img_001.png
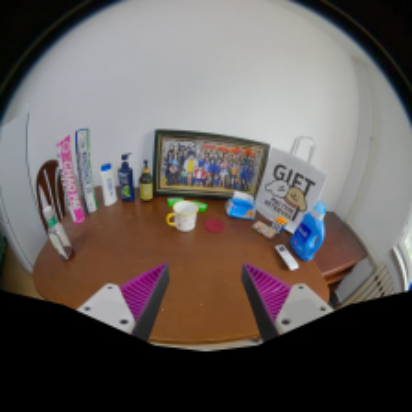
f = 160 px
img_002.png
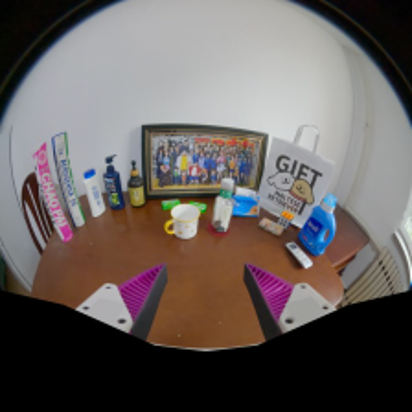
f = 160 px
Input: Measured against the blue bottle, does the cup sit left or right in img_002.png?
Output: Left.
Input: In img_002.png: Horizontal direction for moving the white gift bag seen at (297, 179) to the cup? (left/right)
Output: Left.
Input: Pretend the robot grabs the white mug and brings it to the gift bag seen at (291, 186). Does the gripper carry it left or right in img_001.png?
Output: Right.
